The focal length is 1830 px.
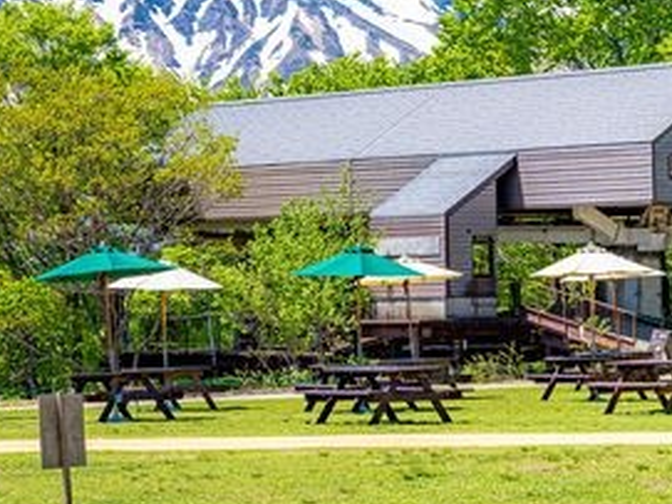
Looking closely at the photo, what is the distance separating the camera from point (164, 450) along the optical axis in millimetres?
22192

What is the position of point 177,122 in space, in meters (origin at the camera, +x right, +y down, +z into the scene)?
(-3.76, -3.05, 43.20)

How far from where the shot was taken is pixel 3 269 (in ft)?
142

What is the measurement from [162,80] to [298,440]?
21592mm

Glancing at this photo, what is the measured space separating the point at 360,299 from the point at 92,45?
1379cm

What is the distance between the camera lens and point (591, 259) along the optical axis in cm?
3711

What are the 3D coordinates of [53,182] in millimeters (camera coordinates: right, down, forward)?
(-6194, -1508, 39828)

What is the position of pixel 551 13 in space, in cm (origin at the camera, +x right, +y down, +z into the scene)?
(673, -745, 5763)

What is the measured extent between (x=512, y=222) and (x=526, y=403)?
1963 centimetres

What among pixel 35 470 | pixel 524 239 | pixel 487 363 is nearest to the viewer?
pixel 35 470

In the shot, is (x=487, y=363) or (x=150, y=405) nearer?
(x=150, y=405)

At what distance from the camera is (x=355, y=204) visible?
155 feet

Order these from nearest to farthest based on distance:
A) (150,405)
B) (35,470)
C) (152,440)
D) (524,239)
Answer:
(35,470) → (152,440) → (150,405) → (524,239)

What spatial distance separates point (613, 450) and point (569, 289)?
28.2 meters

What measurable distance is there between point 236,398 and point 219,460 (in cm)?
1428

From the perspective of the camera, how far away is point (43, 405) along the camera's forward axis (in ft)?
49.7

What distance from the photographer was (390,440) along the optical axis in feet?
74.4

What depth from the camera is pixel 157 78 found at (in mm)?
44663

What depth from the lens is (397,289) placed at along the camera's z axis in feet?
143

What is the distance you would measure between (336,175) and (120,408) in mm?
20880

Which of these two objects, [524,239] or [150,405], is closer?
[150,405]

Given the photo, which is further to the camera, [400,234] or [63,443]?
[400,234]

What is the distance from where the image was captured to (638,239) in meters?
49.1
